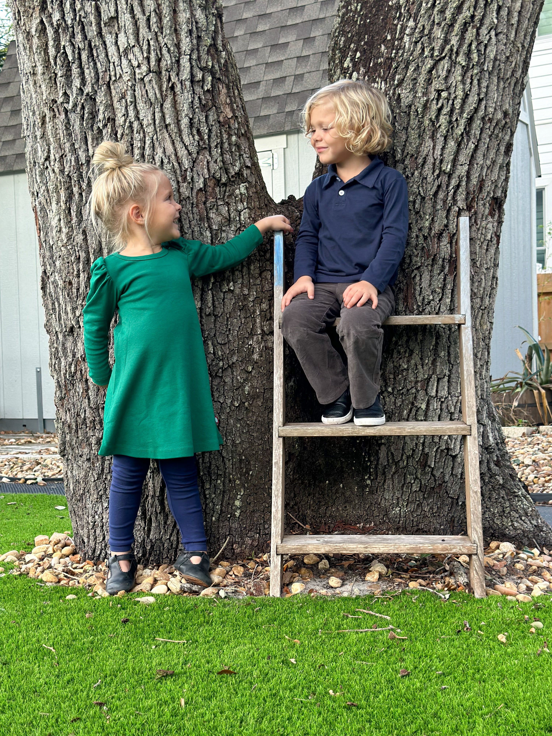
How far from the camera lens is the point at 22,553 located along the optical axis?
3.16m

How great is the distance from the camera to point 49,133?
2.69 metres

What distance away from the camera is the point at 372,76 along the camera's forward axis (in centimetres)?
278

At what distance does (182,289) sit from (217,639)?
127 cm

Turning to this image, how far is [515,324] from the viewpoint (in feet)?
30.0

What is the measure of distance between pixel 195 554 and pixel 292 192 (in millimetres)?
4921

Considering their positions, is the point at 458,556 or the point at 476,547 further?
the point at 458,556

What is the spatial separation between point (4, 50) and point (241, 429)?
8847mm

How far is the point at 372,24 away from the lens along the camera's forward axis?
2.83 meters

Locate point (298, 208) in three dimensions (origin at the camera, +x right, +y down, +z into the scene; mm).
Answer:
(103, -736, 3035)

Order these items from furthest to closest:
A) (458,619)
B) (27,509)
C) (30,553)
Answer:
(27,509)
(30,553)
(458,619)

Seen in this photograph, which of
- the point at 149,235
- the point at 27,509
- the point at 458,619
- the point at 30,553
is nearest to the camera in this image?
the point at 458,619

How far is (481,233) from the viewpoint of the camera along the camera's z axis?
2738mm

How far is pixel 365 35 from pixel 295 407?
163 cm

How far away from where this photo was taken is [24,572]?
286 cm

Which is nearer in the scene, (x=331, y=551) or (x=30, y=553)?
(x=331, y=551)

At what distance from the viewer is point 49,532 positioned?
3.61 metres

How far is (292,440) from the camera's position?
288 cm

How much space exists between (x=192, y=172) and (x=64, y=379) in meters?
1.03

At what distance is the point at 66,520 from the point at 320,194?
2.53 meters

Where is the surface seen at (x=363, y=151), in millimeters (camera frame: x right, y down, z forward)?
(352, -868, 2645)

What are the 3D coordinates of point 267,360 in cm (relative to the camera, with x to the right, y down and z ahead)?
(-3, -3, 277)
